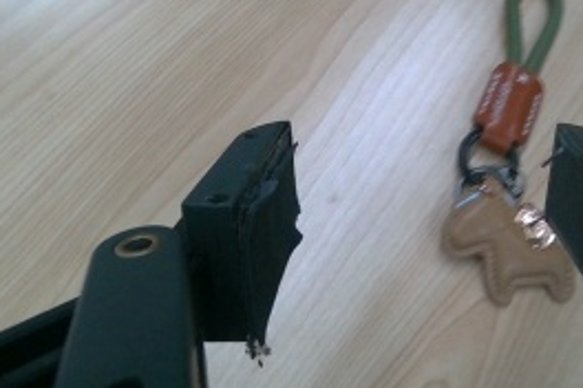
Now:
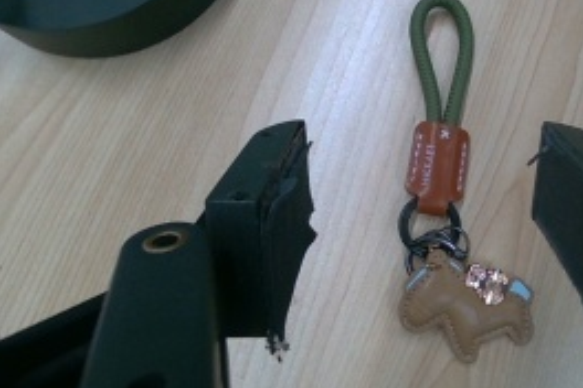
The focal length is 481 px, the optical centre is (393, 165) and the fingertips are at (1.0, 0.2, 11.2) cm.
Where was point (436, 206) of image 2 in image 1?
[499, 143]
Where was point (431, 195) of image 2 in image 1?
[498, 129]
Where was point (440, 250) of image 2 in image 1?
[496, 180]
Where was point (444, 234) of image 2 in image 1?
[501, 172]
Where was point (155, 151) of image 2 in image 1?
[237, 33]
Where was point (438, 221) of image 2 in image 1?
[498, 159]
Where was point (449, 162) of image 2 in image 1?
[519, 107]
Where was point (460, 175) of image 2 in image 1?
[528, 121]
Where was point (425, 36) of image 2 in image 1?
out of view
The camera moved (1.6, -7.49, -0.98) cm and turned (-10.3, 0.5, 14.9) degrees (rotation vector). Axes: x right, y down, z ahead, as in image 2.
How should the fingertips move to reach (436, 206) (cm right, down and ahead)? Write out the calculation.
Same point in image 1: (499, 143)
Lens distortion: small
Without the rotation = (499, 143) rotated by (10.3, -0.5, -14.9) degrees = (477, 29)
Disparity in y = 29 - 206 = -177 px
Pixels from centre = 29 - 165 = -136 px
Depth = (focal length × move down - pixels from centre × move ahead) / disparity = (481 × (-7.49) - (-136) × (-0.98)) / (-177) = (-3602.69 - 133.28) / (-177) = -3735.97 / (-177) = 21.1 cm
Right of the camera = (x - centre x) × depth / focal length = (436 - 393) × 21.1 / 481 = 1.9 cm
Down from the camera = (y - centre y) × depth / focal length = (206 - 165) × 21.1 / 481 = 1.8 cm
From the fingertips = (right, down, depth) - fingertips = (1.9, 1.8, 21.1) - (1.0, 0.2, 11.2) = (0.9, 1.6, 9.9) cm
Would the fingertips close on that exact spot? no
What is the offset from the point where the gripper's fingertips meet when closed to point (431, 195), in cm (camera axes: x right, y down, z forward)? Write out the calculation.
Same point in image 1: (498, 129)
Lens distortion: small
Without the rotation = (498, 129) rotated by (10.3, -0.5, -14.9) degrees = (473, 14)
Disparity in y = 14 - 195 = -181 px
Pixels from centre = 14 - 165 = -151 px
Depth = (focal length × move down - pixels from centre × move ahead) / disparity = (481 × (-7.49) - (-151) × (-0.98)) / (-181) = (-3602.69 - 147.98) / (-181) = -3750.67 / (-181) = 20.7 cm
Right of the camera = (x - centre x) × depth / focal length = (431 - 393) × 20.7 / 481 = 1.6 cm
Down from the camera = (y - centre y) × depth / focal length = (195 - 165) × 20.7 / 481 = 1.3 cm
From the fingertips = (right, down, depth) - fingertips = (1.6, 1.3, 20.7) - (1.0, 0.2, 11.2) = (0.6, 1.1, 9.5) cm
Would the fingertips close on that exact spot? no
